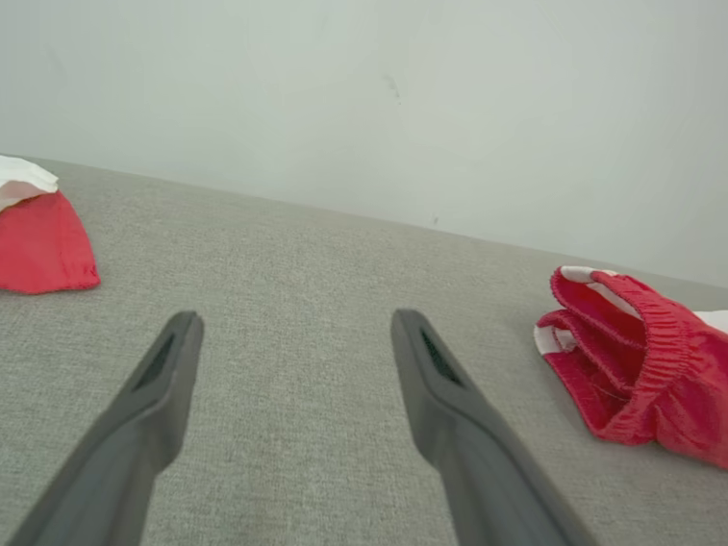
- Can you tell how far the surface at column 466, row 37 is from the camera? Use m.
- 0.600 metres.
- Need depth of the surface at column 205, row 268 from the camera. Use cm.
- 28.0 centimetres.
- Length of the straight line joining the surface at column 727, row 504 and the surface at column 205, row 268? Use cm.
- 29.3 centimetres.
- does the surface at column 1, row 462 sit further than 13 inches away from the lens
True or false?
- False.
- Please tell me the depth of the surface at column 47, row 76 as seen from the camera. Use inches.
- 20.8 inches.
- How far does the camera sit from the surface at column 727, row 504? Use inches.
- 10.1 inches.
